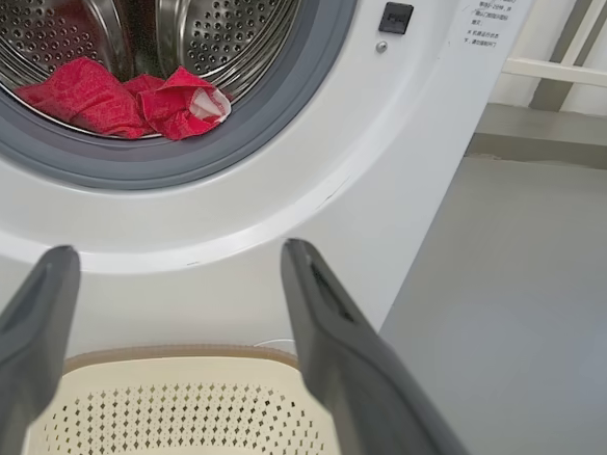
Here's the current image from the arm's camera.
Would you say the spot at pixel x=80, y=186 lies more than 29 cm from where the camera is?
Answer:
yes
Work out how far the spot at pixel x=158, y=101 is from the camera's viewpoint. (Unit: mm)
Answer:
412 mm
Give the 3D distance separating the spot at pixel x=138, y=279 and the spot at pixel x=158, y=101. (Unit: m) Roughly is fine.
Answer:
0.16 m
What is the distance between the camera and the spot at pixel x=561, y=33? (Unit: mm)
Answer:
1301 mm
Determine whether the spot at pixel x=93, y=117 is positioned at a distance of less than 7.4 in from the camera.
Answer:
no
